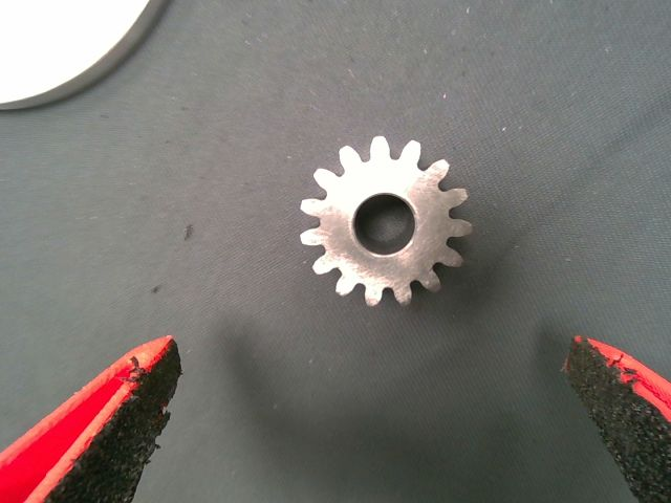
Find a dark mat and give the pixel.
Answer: (211, 315)
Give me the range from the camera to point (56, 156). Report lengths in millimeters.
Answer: It's 127mm away.
